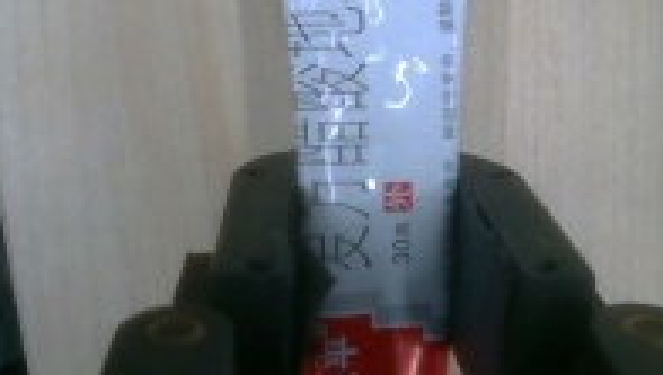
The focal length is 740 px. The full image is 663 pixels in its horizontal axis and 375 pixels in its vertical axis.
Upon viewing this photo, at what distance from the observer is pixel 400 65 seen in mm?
78

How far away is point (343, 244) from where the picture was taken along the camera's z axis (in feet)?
0.27

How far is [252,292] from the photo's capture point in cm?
7.3

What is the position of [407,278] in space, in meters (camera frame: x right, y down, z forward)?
(0.008, 0.010, 0.084)

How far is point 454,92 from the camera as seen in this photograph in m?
0.08

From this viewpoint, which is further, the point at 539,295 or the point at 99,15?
the point at 99,15

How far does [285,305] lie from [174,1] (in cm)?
5.8

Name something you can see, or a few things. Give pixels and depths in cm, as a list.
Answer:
- tube (380,11): 7.7 cm

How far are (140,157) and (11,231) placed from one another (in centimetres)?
2.5

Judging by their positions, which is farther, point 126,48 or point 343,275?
point 126,48

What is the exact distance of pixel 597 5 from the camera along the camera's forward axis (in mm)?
113

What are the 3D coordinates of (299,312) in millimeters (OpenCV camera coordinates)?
(-4, 14, 82)

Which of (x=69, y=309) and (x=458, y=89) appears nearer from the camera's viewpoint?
(x=458, y=89)

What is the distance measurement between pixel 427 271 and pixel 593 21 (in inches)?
2.12

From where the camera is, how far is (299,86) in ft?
0.26

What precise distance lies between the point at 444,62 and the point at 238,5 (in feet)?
0.14

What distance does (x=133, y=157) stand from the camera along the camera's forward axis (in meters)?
0.12

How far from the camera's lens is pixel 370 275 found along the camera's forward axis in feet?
0.27
